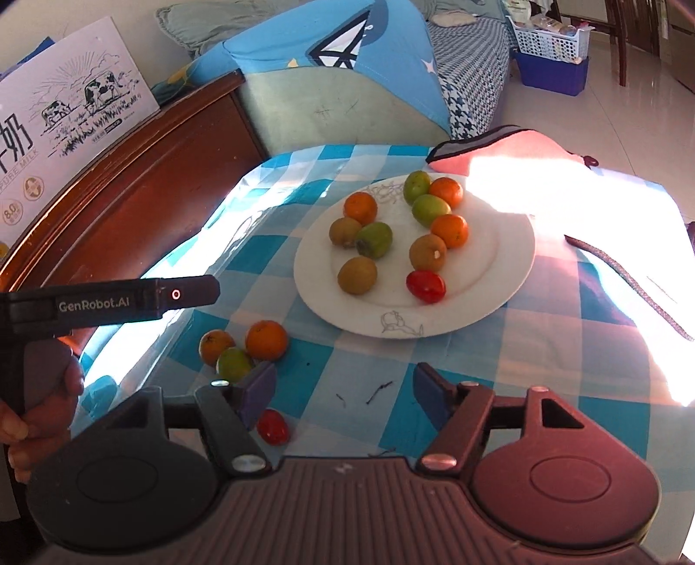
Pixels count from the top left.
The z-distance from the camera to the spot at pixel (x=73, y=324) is ten centimetres.
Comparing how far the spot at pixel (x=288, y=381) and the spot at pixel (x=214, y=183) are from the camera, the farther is the spot at pixel (x=214, y=183).
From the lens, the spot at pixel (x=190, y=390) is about twenty-four centimetres away.
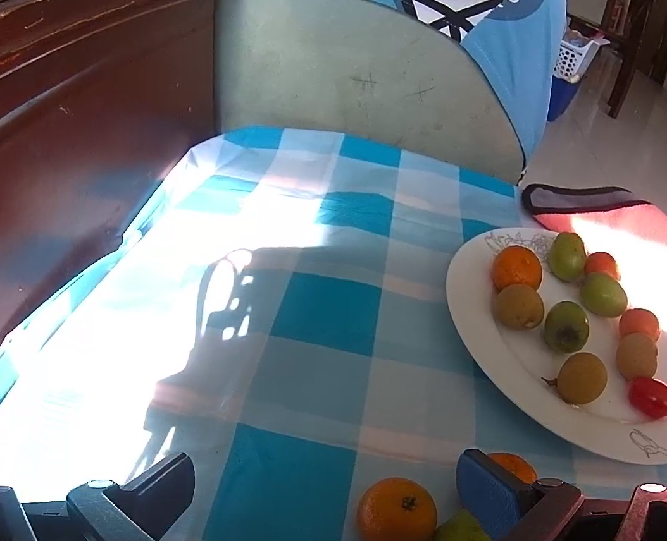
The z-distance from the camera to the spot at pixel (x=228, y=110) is forty-five centimetres.
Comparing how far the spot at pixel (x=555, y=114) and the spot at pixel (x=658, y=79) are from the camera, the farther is the spot at pixel (x=658, y=79).
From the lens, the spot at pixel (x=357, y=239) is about thirty-two centimetres away.
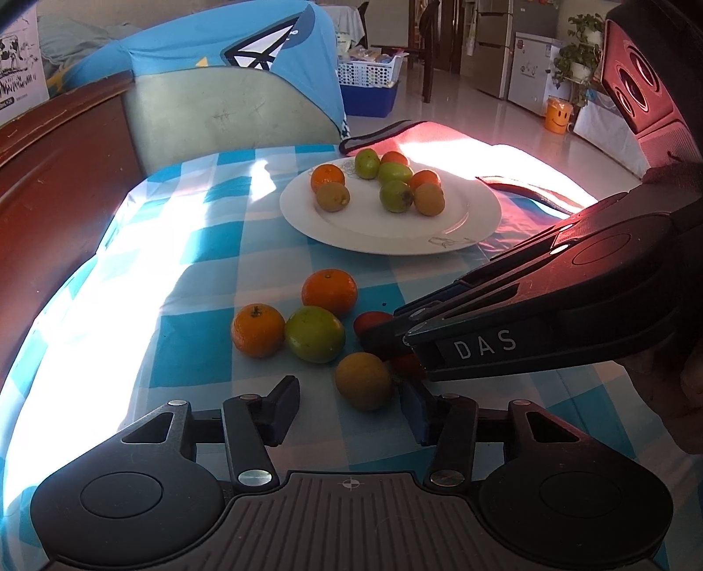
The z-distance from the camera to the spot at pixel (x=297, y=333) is seventeen centimetres.
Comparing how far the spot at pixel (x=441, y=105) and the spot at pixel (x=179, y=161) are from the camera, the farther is the spot at pixel (x=441, y=105).
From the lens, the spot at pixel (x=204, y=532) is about four centimetres away.
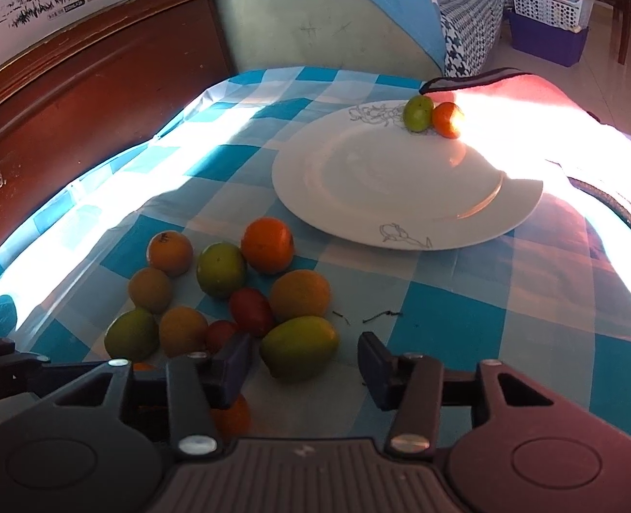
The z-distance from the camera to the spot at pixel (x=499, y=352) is sixteen centimetres.
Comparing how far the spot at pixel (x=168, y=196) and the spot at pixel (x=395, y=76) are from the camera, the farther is the spot at pixel (x=395, y=76).
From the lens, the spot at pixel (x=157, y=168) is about thirty-four centimetres away.
